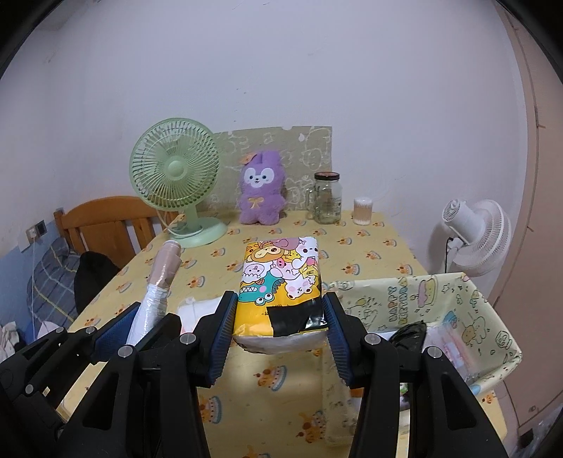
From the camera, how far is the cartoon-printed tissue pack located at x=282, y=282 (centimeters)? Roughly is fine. 12cm
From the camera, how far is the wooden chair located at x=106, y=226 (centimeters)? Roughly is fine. 76cm
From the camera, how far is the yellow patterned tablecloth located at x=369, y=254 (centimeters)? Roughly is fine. 45cm
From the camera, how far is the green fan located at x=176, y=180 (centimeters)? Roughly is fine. 41cm
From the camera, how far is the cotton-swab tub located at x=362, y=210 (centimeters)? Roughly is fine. 58cm
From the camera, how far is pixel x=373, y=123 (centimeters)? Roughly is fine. 57cm
